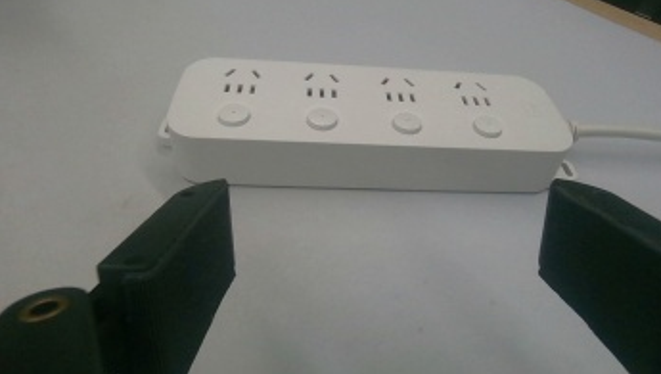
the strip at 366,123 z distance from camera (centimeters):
20.1
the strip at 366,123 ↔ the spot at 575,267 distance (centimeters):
12.9
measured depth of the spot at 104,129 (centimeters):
22.8
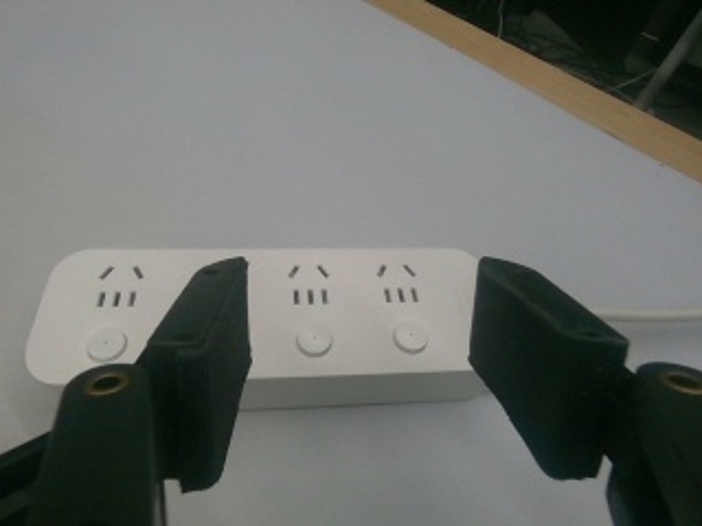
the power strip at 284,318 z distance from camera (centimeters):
20.4
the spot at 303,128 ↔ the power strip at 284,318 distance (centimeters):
18.0
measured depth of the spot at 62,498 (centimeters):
4.6
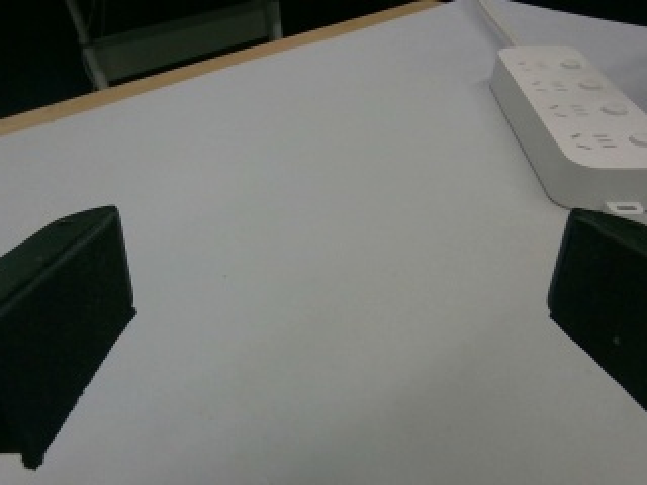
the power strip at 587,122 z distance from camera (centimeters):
29.3
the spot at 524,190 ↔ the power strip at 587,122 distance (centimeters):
6.2
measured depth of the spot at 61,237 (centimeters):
7.6
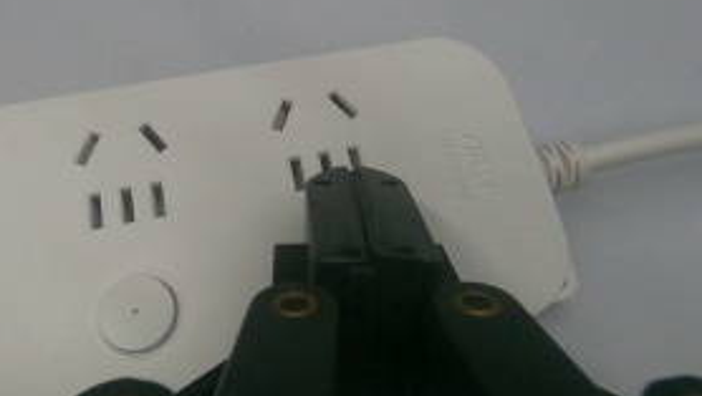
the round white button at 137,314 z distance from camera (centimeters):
9.9
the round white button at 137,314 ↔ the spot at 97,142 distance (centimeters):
3.8
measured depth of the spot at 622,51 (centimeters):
17.6
